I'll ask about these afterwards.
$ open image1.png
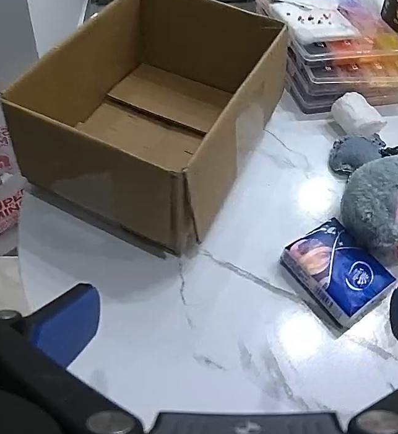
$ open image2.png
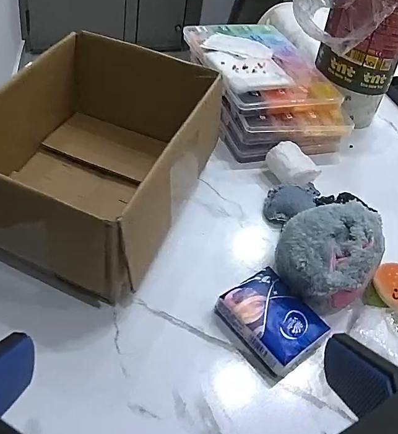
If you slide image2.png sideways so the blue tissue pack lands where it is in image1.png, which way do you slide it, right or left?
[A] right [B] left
A
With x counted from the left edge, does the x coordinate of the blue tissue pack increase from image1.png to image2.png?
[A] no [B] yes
A
